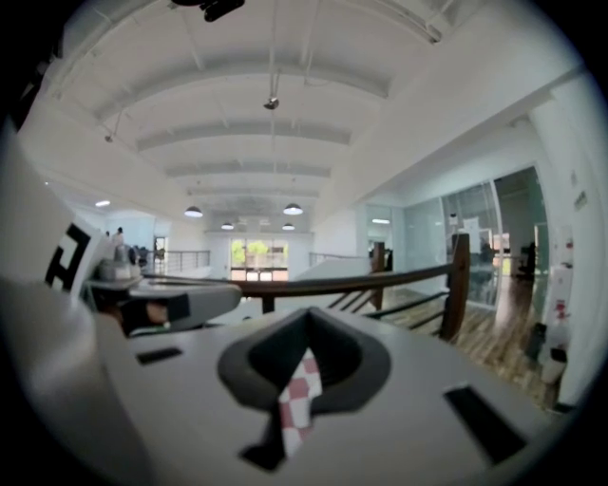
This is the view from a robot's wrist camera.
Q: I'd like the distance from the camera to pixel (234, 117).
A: ~2.26 m
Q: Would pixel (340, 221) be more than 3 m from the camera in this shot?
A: Yes
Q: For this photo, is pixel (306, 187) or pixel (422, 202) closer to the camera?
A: Pixel (422, 202)
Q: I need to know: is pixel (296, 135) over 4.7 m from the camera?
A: No
